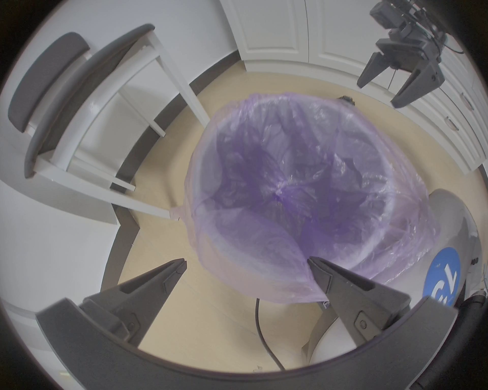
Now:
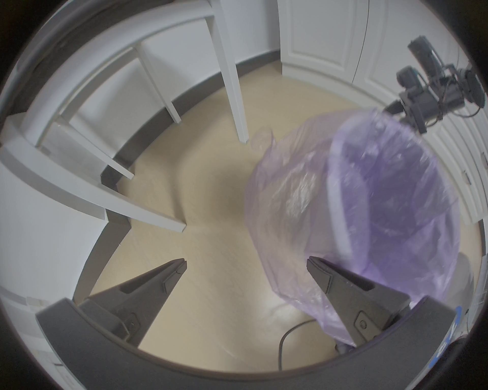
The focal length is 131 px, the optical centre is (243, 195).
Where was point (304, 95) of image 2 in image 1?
[267, 85]
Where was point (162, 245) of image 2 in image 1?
[165, 235]
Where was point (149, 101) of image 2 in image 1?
[135, 124]
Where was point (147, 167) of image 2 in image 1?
[144, 178]
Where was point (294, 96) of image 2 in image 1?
[257, 88]
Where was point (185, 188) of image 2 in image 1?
[176, 187]
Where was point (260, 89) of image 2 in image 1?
[227, 90]
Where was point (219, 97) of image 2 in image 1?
hidden
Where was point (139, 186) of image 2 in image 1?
[141, 194]
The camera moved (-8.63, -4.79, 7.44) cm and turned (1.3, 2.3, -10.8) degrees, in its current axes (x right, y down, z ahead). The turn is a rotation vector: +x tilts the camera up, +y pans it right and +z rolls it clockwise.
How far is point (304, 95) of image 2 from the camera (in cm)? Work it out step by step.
Same point in image 1: (267, 85)
Lens distortion: too large to triangulate
Estimated depth ≈ 49.1 cm
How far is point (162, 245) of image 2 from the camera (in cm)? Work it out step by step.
Same point in image 1: (165, 235)
Lens distortion: too large to triangulate
Estimated depth ≈ 32.7 cm
